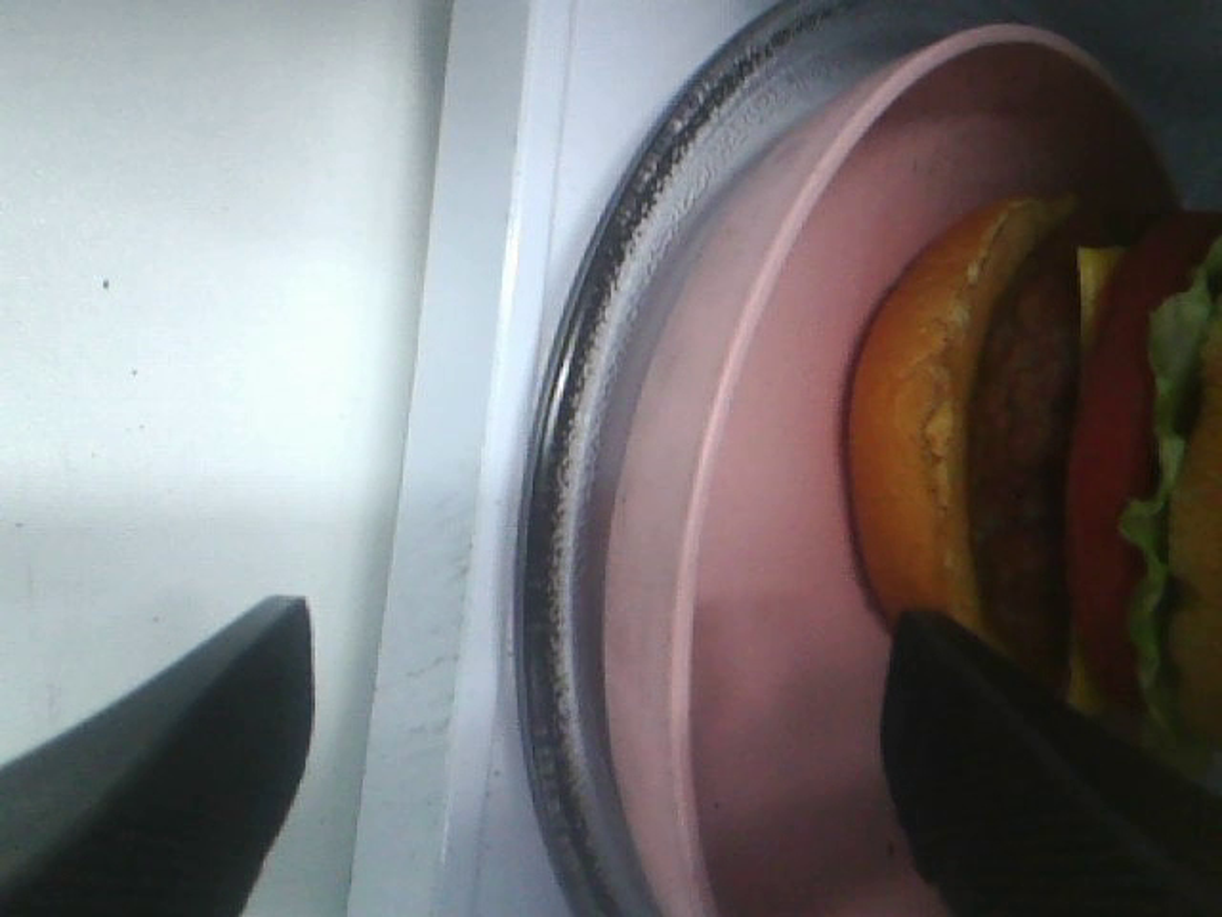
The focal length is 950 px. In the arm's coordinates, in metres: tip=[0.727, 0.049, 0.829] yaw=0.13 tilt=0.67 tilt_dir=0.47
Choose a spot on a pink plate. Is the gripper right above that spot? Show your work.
Pink plate: at (745, 635)
Going straight down, the gripper lands at: (434, 576)
Error right in the picture ≈ 0.060 m
Error up in the picture ≈ -0.020 m
Picture right, in the arm's axes = (cos(yaw), sin(yaw)) = (cos(0.13), sin(0.13)) = (0.992, 0.130)
Picture up, in the arm's axes = (-sin(yaw), cos(yaw)) = (-0.130, 0.992)
Move = error right × picture right + error up × picture up = 0.060 × (0.992, 0.130) + (-0.020) × (-0.130, 0.992) = (0.062, -0.012) m
Goal = tip + move = (0.727, 0.049) + (0.062, -0.012) = (0.789, 0.037) m
Distance to move = √(0.062² + (-0.012)²) = 0.063 m
Lined up (within 0.02 m)? 0.063 ≥ 0.02, so no
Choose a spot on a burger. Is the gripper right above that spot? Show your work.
Burger: at (1037, 396)
Going straight down, the gripper lands at: (434, 576)
Error right in the picture ≈ 0.098 m
Error up in the picture ≈ 0.029 m
Picture right, in the arm's axes = (cos(yaw), sin(yaw)) = (cos(0.13), sin(0.13)) = (0.992, 0.130)
Picture up, in the arm's axes = (-sin(yaw), cos(yaw)) = (-0.130, 0.992)
Move = error right × picture right + error up × picture up = 0.098 × (0.992, 0.130) + 0.029 × (-0.130, 0.992) = (0.093, 0.042) m
Goal = tip + move = (0.727, 0.049) + (0.093, 0.042) = (0.820, 0.091) m
Distance to move = √(0.093² + 0.042²) = 0.102 m
Lined up (within 0.02 m)? 0.102 ≥ 0.02, so no
